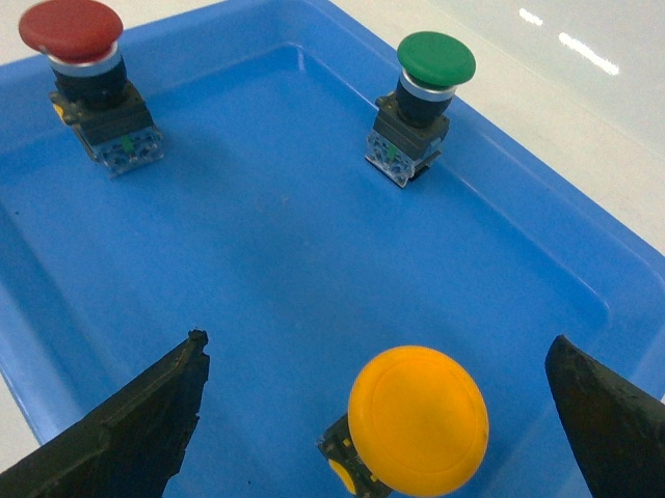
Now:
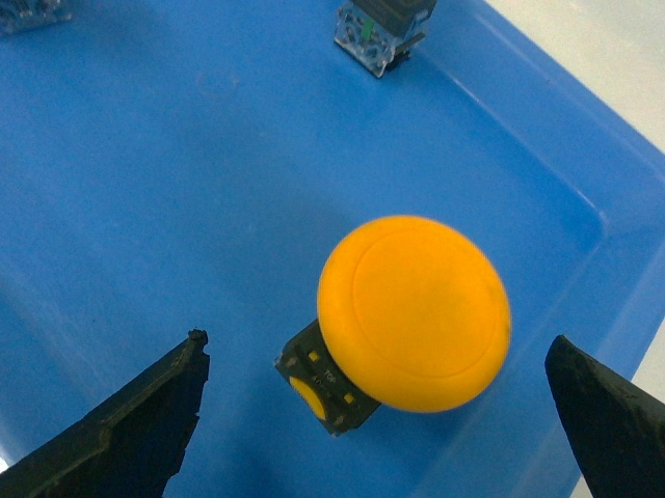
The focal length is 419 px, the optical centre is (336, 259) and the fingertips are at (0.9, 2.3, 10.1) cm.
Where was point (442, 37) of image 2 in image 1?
[456, 151]
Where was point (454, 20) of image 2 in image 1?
[466, 138]
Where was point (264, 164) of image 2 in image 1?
[307, 268]
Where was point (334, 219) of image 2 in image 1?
[365, 314]
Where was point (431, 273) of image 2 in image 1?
[428, 393]
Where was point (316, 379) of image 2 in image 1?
[349, 461]
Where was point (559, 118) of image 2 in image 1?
[561, 220]
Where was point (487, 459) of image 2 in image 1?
out of view
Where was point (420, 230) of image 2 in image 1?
[422, 359]
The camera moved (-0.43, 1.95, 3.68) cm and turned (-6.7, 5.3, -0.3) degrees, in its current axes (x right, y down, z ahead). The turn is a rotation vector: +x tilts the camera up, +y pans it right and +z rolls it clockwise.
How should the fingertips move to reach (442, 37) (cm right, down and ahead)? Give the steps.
In image 1: (456, 151)
Lens distortion: small
Corrected for the turn = (456, 151) rotated by (6.7, -5.3, 0.3) degrees = (419, 100)
Disparity in y = 100 - 37 = 63 px
Pixels from centre = 100 - 259 = -159 px
Depth = (focal length × move down - pixels from centre × move ahead) / disparity = (419 × 1.95 - (-159) × 3.68) / 63 = (817.05 - (-585.12)) / 63 = 1402.17 / 63 = 22.3 cm
Right of the camera ≈ 5.7 cm
Down from the camera ≈ -12.0 cm
Offset = (right, down, depth) - fingertips = (5.7, -12.0, 22.3) - (0.9, 2.3, 10.1) = (4.8, -14.3, 12.2) cm
Would the fingertips close on that exact spot? no
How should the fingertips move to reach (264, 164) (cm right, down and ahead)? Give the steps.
In image 1: (307, 268)
Lens distortion: small
Corrected for the turn = (307, 268) rotated by (6.7, -5.3, 0.3) degrees = (268, 218)
Disparity in y = 218 - 164 = 54 px
Pixels from centre = 218 - 259 = -41 px
Depth = (focal length × move down - pixels from centre × move ahead) / disparity = (419 × 1.95 - (-41) × 3.68) / 54 = (817.05 - (-150.88)) / 54 = 967.93 / 54 = 17.9 cm
Right of the camera = (x - centre x) × depth / focal length = (264 - 336) × 17.9 / 419 = -3.1 cm
Down from the camera = (y - centre y) × depth / focal length = (164 - 259) × 17.9 / 419 = -4.1 cm
Offset = (right, down, depth) - fingertips = (-3.1, -4.1, 17.9) - (0.9, 2.3, 10.1) = (-4.0, -6.4, 7.8) cm
Would the fingertips close on that exact spot? no
